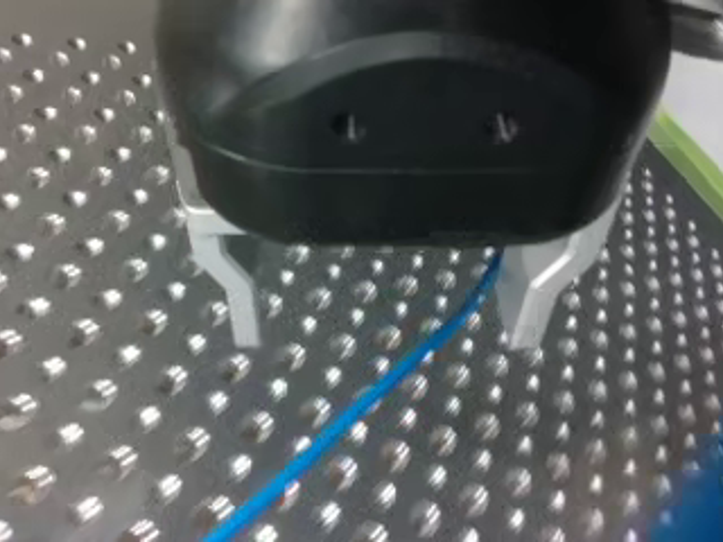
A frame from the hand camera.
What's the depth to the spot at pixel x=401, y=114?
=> 0.077 meters
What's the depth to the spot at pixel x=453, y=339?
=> 0.252 meters
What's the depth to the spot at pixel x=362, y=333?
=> 0.236 meters
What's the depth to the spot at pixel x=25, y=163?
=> 0.221 meters
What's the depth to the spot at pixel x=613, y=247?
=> 0.342 meters
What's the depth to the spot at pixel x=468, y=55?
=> 0.072 meters
